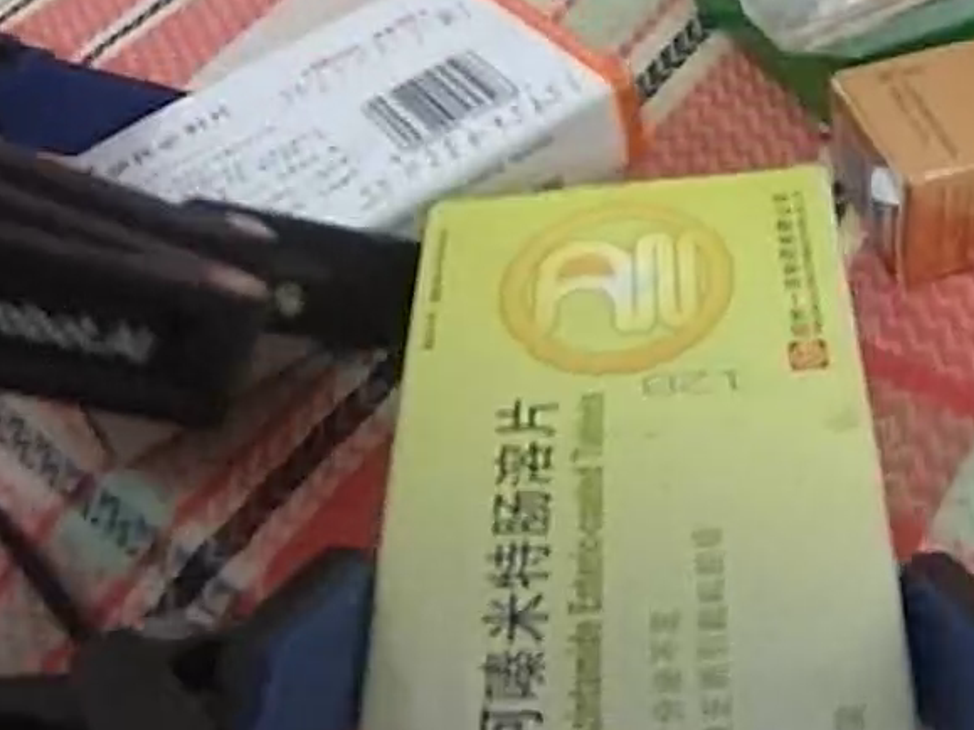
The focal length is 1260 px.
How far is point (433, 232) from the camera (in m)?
0.189
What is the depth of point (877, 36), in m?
0.222
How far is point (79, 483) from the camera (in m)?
0.200
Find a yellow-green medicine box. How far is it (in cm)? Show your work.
Pixel: (629, 523)
Edge pixels: (377, 543), (892, 543)
Size in the image = 892 - 377 = 515 px
Physical size ≈ 5.8 cm
Depth = focal length * physical size / size in the image = 1260 * 5.8 / 515 = 14.2 cm
